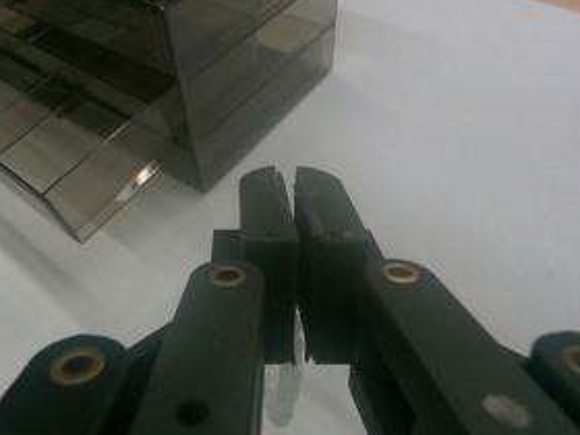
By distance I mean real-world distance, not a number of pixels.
From the spot at pixel <175, 266> to the spot at pixel <156, 69> it is 9 cm.
As the crow flies, the spot at pixel <218, 326> to the spot at pixel <54, 121> is 26 cm.
Of the spot at pixel <477, 112> and the spot at pixel <214, 65>, the one nearer the lens is the spot at pixel <214, 65>.
Relative to the camera, the spot at pixel <218, 326> sits at a depth of 6 cm.
Ranking the spot at pixel <175, 266> and the spot at pixel <156, 69> by depth, the farther comes out as the spot at pixel <175, 266>.
The spot at pixel <54, 121> lies at roughly 27 cm from the camera.
